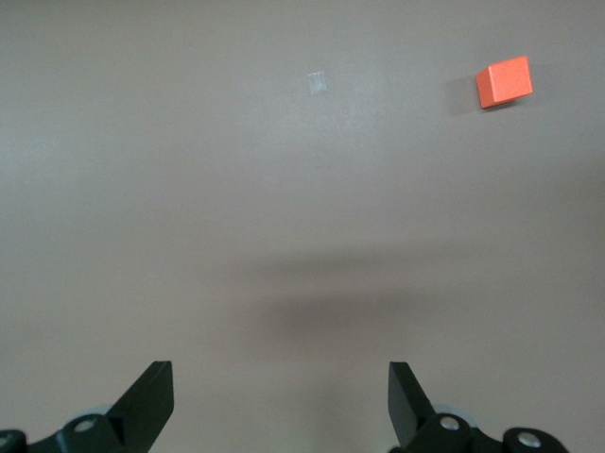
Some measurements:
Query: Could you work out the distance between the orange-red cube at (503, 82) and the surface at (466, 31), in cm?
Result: 10.0 cm
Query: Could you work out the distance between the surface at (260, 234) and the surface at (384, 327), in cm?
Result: 25.1 cm
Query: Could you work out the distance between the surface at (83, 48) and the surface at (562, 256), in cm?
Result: 80.9 cm
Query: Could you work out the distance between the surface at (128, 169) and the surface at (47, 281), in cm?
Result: 25.6 cm
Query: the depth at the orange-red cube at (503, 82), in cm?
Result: 48.1 cm
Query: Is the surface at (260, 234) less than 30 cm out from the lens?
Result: no
